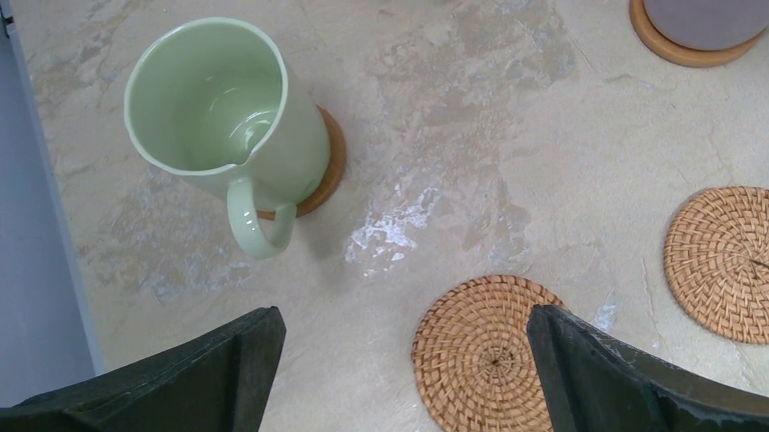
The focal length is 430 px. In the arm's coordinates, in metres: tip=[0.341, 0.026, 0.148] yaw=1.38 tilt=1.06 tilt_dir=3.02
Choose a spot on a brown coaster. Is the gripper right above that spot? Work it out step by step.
Brown coaster: pixel (690, 57)
Spot straight below the gripper: (442, 327)
Offset right in the image ≈ 0.168 m
Offset up in the image ≈ 0.176 m
Image right, in the arm's axes = (cos(yaw), sin(yaw)) = (cos(1.38), sin(1.38)) = (0.190, 0.982)
Image up, in the arm's axes = (-sin(yaw), cos(yaw)) = (-0.982, 0.190)
Move = offset right × image right + offset up × image up = 0.168 × (0.190, 0.982) + 0.176 × (-0.982, 0.190) = (-0.141, 0.198) m
Goal = tip + move = (0.341, 0.026) + (-0.141, 0.198) = (0.200, 0.224) m
Length of the move = √((-0.141)² + 0.198²) = 0.243 m
Lined up (within 0.02 m)? 0.243 ≥ 0.02, so no
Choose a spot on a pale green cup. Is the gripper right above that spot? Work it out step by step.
Pale green cup: pixel (224, 122)
Spot straight below the gripper: (442, 327)
Offset right in the image ≈ -0.139 m
Offset up in the image ≈ 0.132 m
Image right, in the arm's axes = (cos(yaw), sin(yaw)) = (cos(1.38), sin(1.38)) = (0.190, 0.982)
Image up, in the arm's axes = (-sin(yaw), cos(yaw)) = (-0.982, 0.190)
Move = offset right × image right + offset up × image up = -0.139 × (0.190, 0.982) + 0.132 × (-0.982, 0.190) = (-0.156, -0.111) m
Goal = tip + move = (0.341, 0.026) + (-0.156, -0.111) = (0.185, -0.085) m
Length of the move = √((-0.156)² + (-0.111)²) = 0.191 m
Lined up (within 0.02 m)? 0.191 ≥ 0.02, so no
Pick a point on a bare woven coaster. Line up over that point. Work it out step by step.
Bare woven coaster: pixel (752, 259)
Spot straight below the gripper: (442, 327)
Offset right in the image ≈ 0.190 m
Offset up in the image ≈ 0.040 m
Image right, in the arm's axes = (cos(yaw), sin(yaw)) = (cos(1.38), sin(1.38)) = (0.190, 0.982)
Image up, in the arm's axes = (-sin(yaw), cos(yaw)) = (-0.982, 0.190)
Move = offset right × image right + offset up × image up = 0.190 × (0.190, 0.982) + 0.040 × (-0.982, 0.190) = (-0.003, 0.194) m
Goal = tip + move = (0.341, 0.026) + (-0.003, 0.194) = (0.338, 0.220) m
Length of the move = √((-0.003)² + 0.194²) = 0.194 m
Lined up before moving (within 0.02 m)? 0.194 ≥ 0.02, so no
